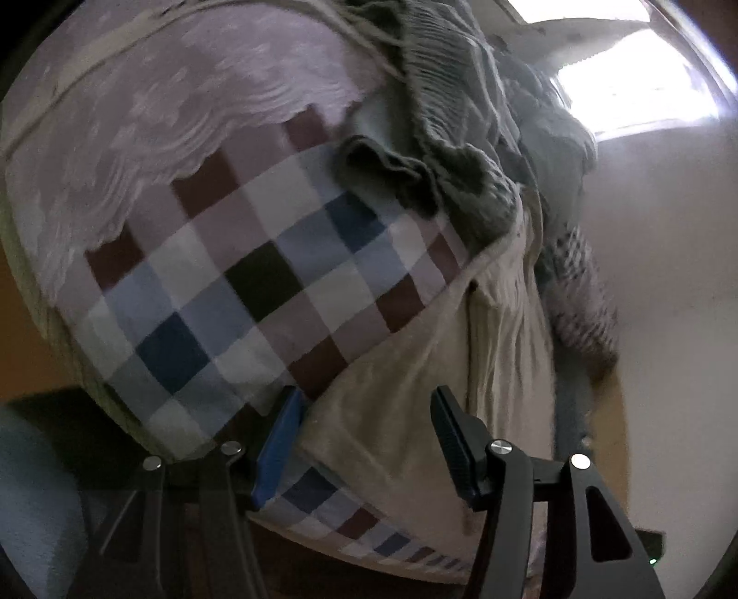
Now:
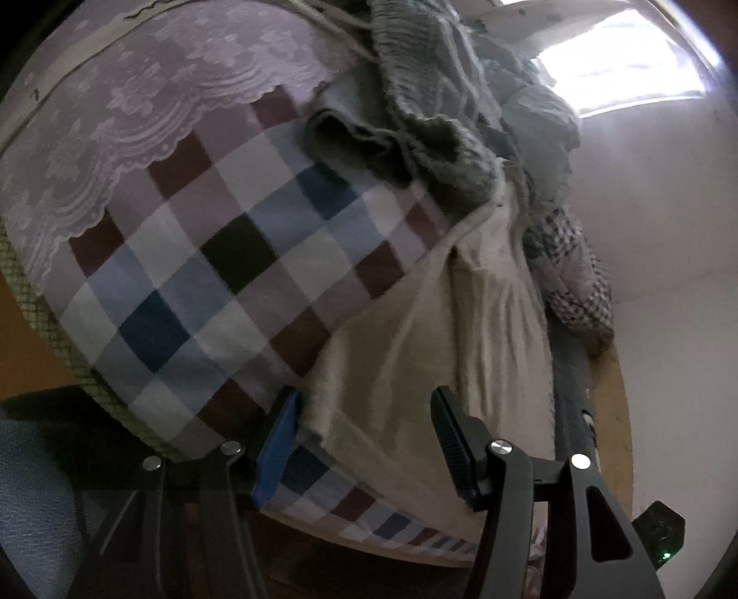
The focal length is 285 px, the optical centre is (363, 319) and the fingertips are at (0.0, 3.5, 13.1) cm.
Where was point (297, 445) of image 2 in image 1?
[309, 465]
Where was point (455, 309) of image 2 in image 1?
[469, 342]
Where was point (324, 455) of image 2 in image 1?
[334, 477]
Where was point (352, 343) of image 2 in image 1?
[367, 373]
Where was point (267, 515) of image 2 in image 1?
[272, 529]
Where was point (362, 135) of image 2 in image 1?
[394, 165]
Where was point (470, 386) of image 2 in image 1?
[478, 413]
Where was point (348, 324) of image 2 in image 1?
[366, 355]
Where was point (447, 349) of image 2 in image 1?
[459, 379]
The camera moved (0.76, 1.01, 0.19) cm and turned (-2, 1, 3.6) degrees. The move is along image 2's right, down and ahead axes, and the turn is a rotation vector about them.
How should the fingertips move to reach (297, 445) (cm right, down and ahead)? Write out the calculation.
Same point in image 1: (309, 465)
Lens distortion: large, but it has little effect on this depth
Corrected for the turn = (309, 465) rotated by (2, -1, -3.6) degrees = (314, 456)
Parallax in x = 314 − 297 = 17 px
Pixels from centre = 314 − 363 = -49 px
Depth = (focal length × move right − pixels from centre × move ahead) ÷ parallax = (285 × 0.76 − (-49) × 0.19) ÷ 17 = (216.6 − (-9.31)) ÷ 17 = 225.91 ÷ 17 = 13.3 cm
Right of the camera ≈ -3.4 cm
Down from the camera ≈ 6.5 cm
Offset = (right, down, depth) − fingertips = (-3.4, 6.5, 13.3) − (0.0, 3.5, 13.1) = (-3.4, 3.0, 0.2) cm
Between the fingers? no
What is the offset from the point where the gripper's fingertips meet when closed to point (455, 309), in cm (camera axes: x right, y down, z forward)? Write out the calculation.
Same point in image 1: (469, 342)
Lens distortion: too large to triangulate
Depth by eye ≈ 16.6 cm
Right of the camera = (x − centre x) × depth ÷ focal length = (455 − 363) × 16.6 ÷ 285 = 5.4 cm
Down from the camera = (y − centre y) × depth ÷ focal length = (309 − 319) × 16.6 ÷ 285 = -0.6 cm
Offset = (right, down, depth) − fingertips = (5.4, -0.6, 16.6) − (0.0, 3.5, 13.1) = (5.4, -4.1, 3.5) cm
Between the fingers? no
